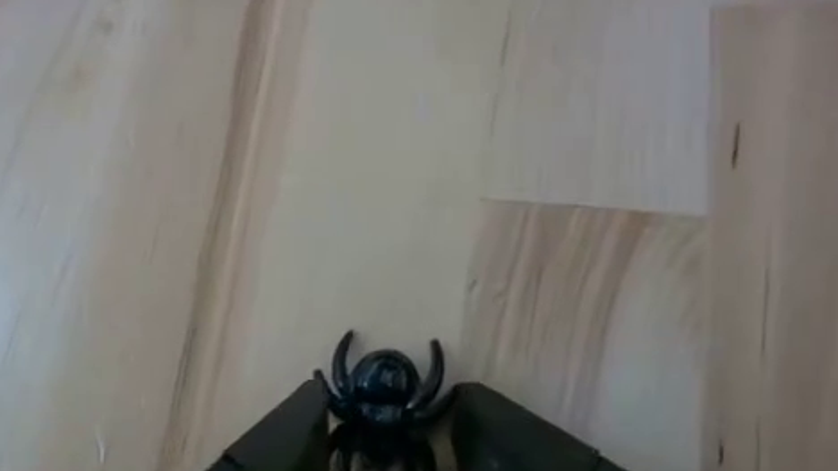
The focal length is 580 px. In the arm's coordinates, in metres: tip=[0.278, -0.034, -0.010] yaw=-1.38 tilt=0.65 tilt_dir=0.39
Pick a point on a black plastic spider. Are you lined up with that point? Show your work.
Black plastic spider: at (380, 409)
Where the gripper would land if it went straight down: (395, 407)
Gap right in the picture ≈ -0.003 m
Gap up in the picture ≈ 0.000 m
Picture right, in the arm's axes = (cos(yaw), sin(yaw)) = (cos(-1.38), sin(-1.38)) = (0.190, -0.982)
Picture up, in the arm's axes = (-sin(yaw), cos(yaw)) = (0.982, 0.190)
Move = gap right × picture right + gap up × picture up = -0.003 × (0.190, -0.982) + 0.000 × (0.982, 0.190) = (-0.001, 0.003) m
Target = tip + move = (0.278, -0.034) + (-0.001, 0.003) = (0.277, -0.031) m
Length of the move = √((-0.001)² + 0.003²) = 0.003 m
Lined up (within 0.02 m)? 0.003 < 0.02, so yes
